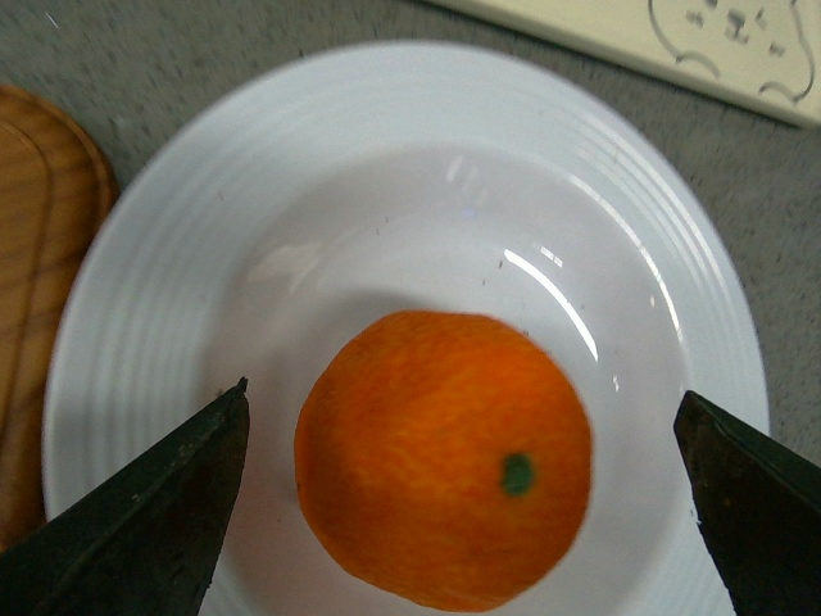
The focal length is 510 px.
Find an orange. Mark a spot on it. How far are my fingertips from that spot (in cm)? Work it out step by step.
Where the fingertips would meet: at (462, 408), depth ~ 10.2 cm
Orange: at (443, 439), depth ~ 9.5 cm
Forward = object depth - fingertip depth = 9.5 - 10.2 = -0.7 cm
Right of the fingertips ~ -0.4 cm
Down from the fingertips ~ 0.4 cm
Straight-line distance = sqrt(forward**2 + right**2 + down**2) = sqrt((-0.7)**2 + (-0.4)**2 + 0.4**2) = 0.9 cm
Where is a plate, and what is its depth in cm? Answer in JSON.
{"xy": [372, 180], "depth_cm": 15.4}
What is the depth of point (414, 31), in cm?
19.6
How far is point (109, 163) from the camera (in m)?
0.148
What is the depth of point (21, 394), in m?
0.123
